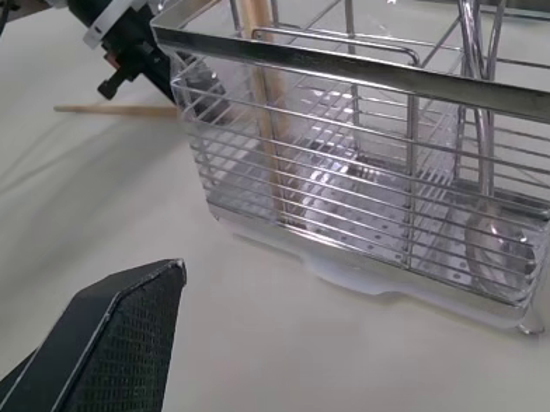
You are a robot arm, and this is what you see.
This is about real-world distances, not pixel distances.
The distance from point (114, 376) to point (279, 65) is 18.0 centimeters.
Of the two, point (114, 376) and point (386, 254), the one nearest the camera is point (114, 376).
Measured from the camera, point (279, 65) is 23.0 centimeters away.
Point (132, 4) sits 40.7 centimeters from the camera.
In this photo, of point (170, 283) and point (529, 107), the more distant one is point (529, 107).
The distance of point (170, 283) from point (132, 4) is about 36.0 centimeters.
